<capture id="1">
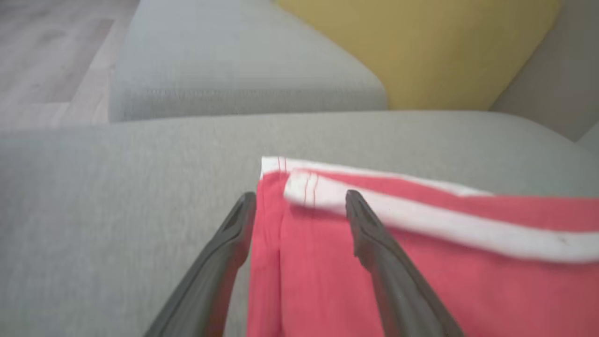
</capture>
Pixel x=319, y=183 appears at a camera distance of 15.2 cm.
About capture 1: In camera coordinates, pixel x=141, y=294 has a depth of 10.5 cm.
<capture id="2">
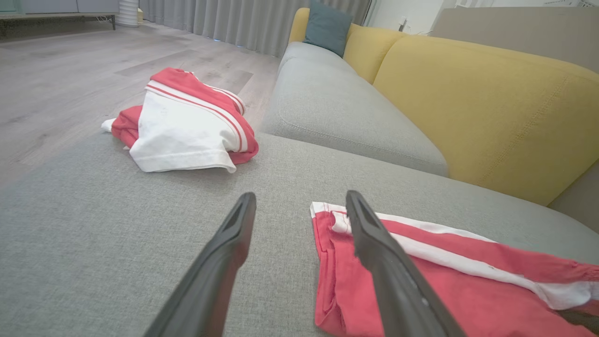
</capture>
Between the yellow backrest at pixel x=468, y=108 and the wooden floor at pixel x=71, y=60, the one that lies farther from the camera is the wooden floor.
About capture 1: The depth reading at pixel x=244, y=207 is 9.3 cm.
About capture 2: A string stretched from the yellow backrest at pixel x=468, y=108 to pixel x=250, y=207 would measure 86.1 cm.
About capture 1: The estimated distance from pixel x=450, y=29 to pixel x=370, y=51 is 21.4 cm.
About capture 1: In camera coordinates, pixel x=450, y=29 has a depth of 44.0 cm.
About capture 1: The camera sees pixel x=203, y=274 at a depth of 6.4 cm.
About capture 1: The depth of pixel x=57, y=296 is 9.7 cm.
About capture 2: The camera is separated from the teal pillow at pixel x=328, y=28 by 234.9 cm.
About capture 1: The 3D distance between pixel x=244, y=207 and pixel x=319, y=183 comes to 7.0 cm.
